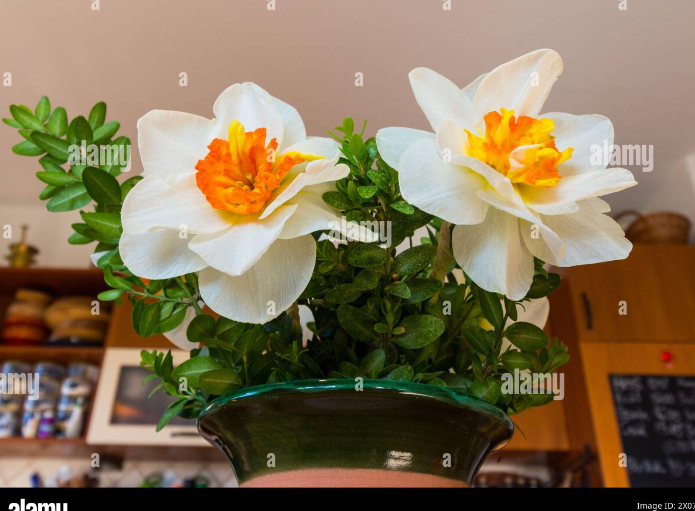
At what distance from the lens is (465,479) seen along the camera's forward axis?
1.20 feet

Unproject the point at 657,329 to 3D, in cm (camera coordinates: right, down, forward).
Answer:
(142, 34, 285)

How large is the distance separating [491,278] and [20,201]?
3.90 meters

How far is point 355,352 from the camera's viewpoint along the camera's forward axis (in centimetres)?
40

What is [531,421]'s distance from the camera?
2872 millimetres

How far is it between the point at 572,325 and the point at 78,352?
7.58ft

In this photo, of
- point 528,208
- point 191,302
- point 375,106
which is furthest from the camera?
point 375,106

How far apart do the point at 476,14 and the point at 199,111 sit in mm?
1312

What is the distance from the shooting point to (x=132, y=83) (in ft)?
8.81

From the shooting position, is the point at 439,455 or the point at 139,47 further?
the point at 139,47

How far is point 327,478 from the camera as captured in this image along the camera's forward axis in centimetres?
33

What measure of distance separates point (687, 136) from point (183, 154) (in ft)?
10.3

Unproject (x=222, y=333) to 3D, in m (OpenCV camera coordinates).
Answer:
(-0.08, 0.05, 0.38)

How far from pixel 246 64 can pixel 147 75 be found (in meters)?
0.42

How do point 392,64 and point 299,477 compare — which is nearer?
point 299,477

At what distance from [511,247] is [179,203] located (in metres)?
0.17

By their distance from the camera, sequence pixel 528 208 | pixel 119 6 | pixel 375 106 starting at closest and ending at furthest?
1. pixel 528 208
2. pixel 119 6
3. pixel 375 106

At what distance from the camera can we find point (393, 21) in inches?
92.2

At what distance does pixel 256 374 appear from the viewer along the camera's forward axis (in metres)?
0.38

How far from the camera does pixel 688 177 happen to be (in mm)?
3103

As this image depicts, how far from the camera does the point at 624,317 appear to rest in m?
2.89

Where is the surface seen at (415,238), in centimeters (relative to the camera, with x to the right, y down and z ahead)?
(24, -6, 222)

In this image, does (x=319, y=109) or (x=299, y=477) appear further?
(x=319, y=109)
